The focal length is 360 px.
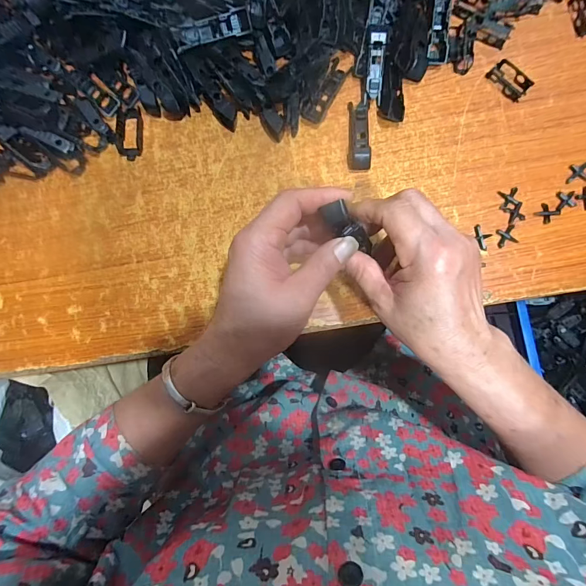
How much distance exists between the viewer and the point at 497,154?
0.34 meters

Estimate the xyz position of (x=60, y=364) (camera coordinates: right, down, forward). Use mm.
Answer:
(-217, 67, 337)

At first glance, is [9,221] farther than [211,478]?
Yes

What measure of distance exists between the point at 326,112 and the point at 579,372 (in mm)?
707

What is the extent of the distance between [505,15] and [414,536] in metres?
0.46

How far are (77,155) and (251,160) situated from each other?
17.3cm

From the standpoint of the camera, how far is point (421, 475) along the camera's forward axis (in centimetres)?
25.2

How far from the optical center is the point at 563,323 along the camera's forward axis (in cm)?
71.2

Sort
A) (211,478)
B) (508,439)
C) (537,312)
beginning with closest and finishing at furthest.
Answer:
(508,439) → (211,478) → (537,312)

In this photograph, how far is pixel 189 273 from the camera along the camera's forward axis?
1.125 feet

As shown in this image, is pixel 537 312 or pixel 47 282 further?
pixel 537 312

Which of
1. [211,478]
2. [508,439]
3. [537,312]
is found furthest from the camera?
[537,312]

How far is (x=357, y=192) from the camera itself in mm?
345

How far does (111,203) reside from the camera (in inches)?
13.86

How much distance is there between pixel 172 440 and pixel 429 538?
0.560 feet

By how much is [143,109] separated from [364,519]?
1.299 feet

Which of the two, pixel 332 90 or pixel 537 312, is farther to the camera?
pixel 537 312

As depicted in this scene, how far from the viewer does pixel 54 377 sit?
1.302 ft

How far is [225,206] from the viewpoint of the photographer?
1.146ft

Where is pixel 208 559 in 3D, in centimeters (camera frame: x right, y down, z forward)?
(-4.7, 14.8, 20.1)

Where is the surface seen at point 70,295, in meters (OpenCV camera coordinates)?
(-0.213, 0.003, 0.345)

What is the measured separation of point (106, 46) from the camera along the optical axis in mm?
333

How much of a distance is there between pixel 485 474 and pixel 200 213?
315mm
